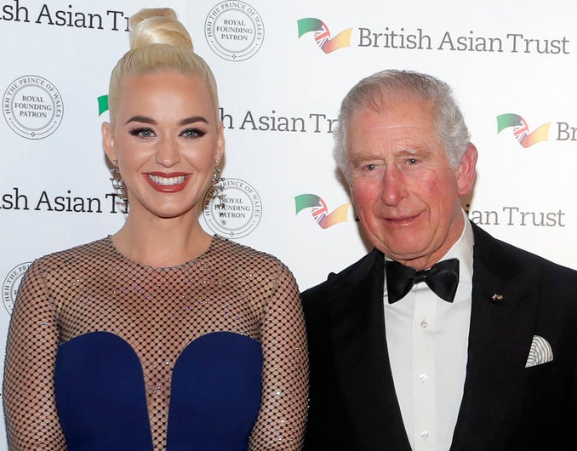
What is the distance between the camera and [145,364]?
91.8 inches

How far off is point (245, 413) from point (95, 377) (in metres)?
0.43

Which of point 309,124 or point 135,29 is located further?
point 309,124

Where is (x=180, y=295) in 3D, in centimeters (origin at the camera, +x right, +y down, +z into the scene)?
(-32, 21, 243)

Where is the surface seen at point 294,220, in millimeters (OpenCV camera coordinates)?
(26, -19, 3322)

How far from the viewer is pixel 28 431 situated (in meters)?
2.25

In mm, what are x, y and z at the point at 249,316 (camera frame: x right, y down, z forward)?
(-113, 266, 2414)

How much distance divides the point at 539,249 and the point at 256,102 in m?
1.30

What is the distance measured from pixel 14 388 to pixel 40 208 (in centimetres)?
107

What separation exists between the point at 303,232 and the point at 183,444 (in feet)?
4.08

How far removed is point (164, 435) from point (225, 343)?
0.30m

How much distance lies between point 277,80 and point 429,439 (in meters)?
1.58

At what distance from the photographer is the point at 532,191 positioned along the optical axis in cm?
336

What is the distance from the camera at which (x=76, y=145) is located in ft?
10.6

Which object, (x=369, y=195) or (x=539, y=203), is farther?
(x=539, y=203)

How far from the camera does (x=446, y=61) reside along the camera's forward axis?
3352 mm

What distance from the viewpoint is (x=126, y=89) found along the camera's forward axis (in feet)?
8.10

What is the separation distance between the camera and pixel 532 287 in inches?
98.1

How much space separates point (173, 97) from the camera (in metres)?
2.44

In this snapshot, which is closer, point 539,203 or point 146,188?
point 146,188

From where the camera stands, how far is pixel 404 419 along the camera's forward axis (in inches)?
95.2
